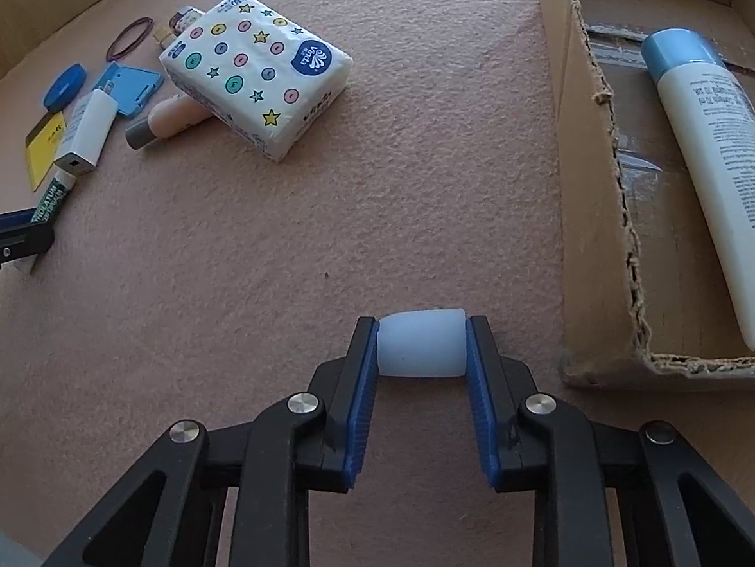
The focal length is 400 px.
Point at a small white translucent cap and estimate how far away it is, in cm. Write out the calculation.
Pixel: (416, 344)
Opposite edges: (421, 310), (421, 377)
Size in pixels = 377 - 310 = 67 px
Physical size: about 2.1 cm
Depth = focal length * physical size / size in pixels = 400 * 2.1 / 67 = 12.5 cm
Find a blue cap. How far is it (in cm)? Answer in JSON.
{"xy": [666, 48], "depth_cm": 14.0}
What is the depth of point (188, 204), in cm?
16.1
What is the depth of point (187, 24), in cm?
21.7
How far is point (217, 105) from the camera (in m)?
0.144
